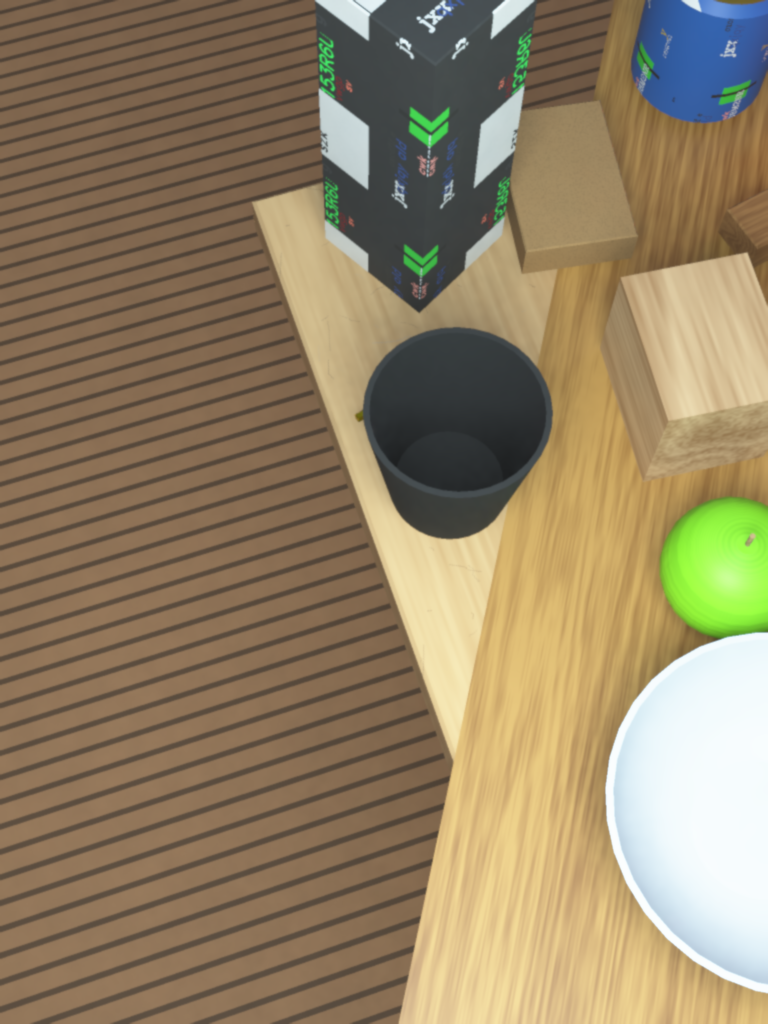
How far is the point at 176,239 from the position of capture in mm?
1699

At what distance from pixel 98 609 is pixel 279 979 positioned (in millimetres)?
407

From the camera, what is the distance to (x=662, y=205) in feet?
2.724

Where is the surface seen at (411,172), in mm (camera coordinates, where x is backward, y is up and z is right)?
(-697, 156, 13)

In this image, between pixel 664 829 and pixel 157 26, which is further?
pixel 157 26

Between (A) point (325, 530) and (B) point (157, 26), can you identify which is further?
(B) point (157, 26)

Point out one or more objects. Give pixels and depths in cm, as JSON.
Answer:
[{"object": "block", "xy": [690, 365], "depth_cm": 71.3}, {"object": "cup", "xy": [455, 427], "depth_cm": 76.9}]

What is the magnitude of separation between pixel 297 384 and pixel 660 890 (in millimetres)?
1033

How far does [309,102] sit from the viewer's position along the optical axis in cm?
177.3

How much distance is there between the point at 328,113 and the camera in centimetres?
71.4

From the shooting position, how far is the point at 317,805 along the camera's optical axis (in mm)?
1457

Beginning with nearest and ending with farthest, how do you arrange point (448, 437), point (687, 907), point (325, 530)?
point (687, 907)
point (448, 437)
point (325, 530)

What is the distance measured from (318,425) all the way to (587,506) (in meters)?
0.873

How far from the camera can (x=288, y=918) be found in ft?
4.647

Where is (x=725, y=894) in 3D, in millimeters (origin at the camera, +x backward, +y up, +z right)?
(-684, -173, 154)

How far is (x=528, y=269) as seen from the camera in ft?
2.652

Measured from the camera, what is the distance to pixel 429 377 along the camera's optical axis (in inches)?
28.75

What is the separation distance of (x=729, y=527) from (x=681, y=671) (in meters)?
0.070
